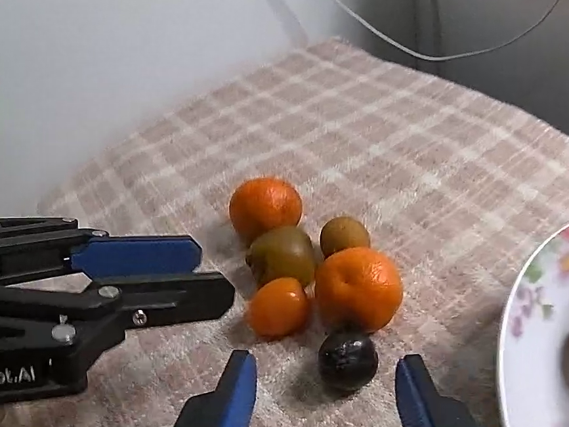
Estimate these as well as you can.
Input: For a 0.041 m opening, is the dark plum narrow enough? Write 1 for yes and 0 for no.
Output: 1
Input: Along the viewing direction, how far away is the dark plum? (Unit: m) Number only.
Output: 0.151
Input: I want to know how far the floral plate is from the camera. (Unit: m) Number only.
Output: 0.151
